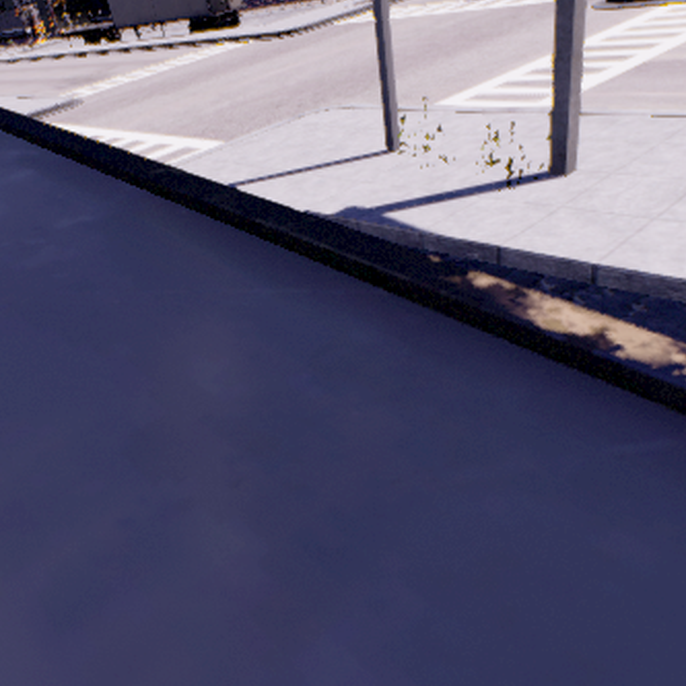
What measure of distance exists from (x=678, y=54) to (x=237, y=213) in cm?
1752

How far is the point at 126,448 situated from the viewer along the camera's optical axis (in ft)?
1.88

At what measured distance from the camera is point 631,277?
7167 mm

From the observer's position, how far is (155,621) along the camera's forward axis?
1.40ft

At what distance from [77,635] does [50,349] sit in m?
0.39

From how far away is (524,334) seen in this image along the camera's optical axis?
655 mm

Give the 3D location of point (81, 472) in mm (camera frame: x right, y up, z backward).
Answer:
(-234, -116, -550)

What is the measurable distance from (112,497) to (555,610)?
34 cm

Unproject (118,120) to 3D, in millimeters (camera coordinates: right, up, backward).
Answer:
(-7721, 7463, -22045)

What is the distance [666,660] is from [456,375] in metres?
0.29

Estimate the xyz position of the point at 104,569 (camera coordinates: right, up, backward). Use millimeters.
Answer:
(-180, -171, -463)

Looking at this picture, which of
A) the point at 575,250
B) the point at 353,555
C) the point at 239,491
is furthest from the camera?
the point at 575,250

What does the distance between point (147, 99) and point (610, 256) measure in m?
21.7

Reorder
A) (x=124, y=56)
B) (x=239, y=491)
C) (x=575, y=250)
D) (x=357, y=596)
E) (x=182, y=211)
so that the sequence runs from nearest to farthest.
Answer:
1. (x=357, y=596)
2. (x=239, y=491)
3. (x=182, y=211)
4. (x=575, y=250)
5. (x=124, y=56)

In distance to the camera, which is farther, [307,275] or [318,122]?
[318,122]

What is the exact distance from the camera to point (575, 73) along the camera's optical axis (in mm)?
9141

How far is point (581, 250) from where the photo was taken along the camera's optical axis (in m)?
7.67

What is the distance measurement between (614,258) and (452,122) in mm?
6727

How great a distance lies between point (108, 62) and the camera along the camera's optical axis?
4112cm

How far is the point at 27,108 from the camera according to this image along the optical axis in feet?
90.0

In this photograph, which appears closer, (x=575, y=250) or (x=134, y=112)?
(x=575, y=250)

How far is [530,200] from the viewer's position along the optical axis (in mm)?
9143
